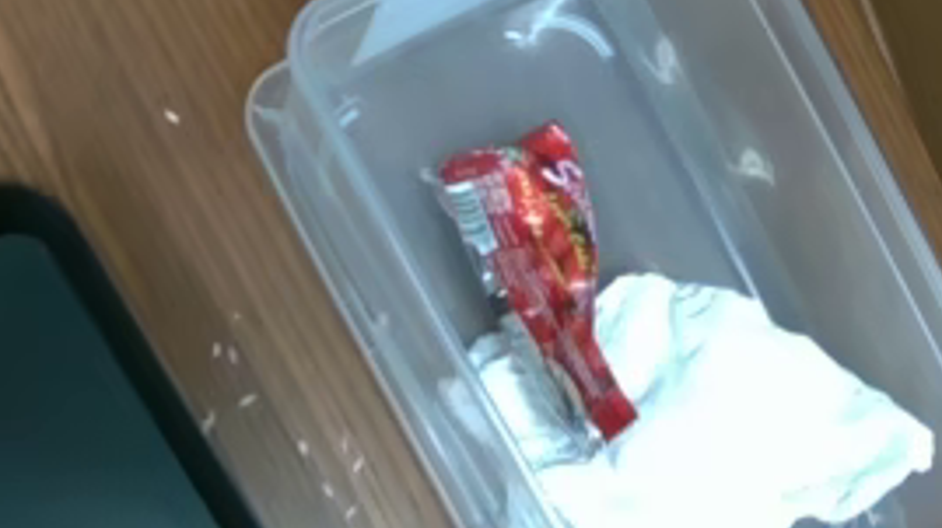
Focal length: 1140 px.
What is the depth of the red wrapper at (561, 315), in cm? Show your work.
Physical size ≈ 12.8 cm
Opposite edges: (498, 147), (608, 438)
Apparent size = sqrt((608 - 498)^2 + (438 - 147)^2) = 311 px
Distance = focal length * physical size / apparent size = 1140 * 12.8 / 311 = 46.9 cm
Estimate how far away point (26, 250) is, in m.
0.42
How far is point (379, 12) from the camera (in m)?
0.40
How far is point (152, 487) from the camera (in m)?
0.43
